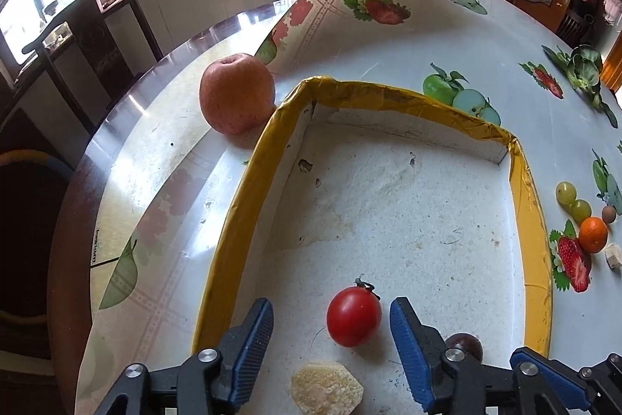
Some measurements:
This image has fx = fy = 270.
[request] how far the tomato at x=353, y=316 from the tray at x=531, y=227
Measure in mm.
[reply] 141 millimeters
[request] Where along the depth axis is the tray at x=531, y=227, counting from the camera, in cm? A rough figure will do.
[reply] 15 centimeters
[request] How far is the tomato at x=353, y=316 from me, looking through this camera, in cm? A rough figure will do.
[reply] 13 centimeters
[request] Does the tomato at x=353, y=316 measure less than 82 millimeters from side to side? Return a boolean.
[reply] true
